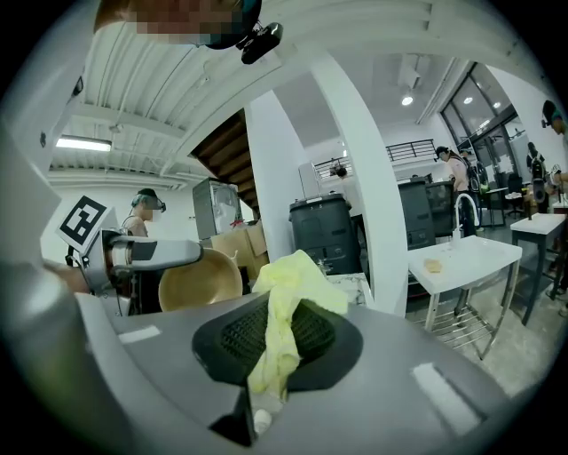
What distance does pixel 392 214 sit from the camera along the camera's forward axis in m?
0.609

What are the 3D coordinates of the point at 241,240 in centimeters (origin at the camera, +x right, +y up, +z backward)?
(-36.4, -12.5, -112.2)

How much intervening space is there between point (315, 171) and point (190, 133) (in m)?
2.154

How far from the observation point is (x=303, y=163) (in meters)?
2.782

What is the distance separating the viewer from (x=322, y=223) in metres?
1.114

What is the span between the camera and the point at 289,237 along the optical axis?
1.539 meters

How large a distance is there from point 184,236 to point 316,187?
309.8 cm

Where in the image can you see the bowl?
(200, 279)

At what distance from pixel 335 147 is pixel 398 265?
5584mm

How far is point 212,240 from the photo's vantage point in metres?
1.302

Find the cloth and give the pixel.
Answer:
[287, 288]

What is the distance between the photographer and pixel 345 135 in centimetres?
68.0

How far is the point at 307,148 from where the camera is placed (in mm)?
5217

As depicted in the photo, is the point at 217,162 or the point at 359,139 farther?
the point at 217,162

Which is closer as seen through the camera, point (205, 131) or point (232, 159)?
point (205, 131)

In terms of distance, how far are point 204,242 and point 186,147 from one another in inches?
58.70

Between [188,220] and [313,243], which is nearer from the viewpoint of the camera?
[313,243]

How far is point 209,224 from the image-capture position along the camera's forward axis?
5.519 ft

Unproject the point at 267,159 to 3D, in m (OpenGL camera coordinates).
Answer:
(-0.180, 0.724, -1.367)
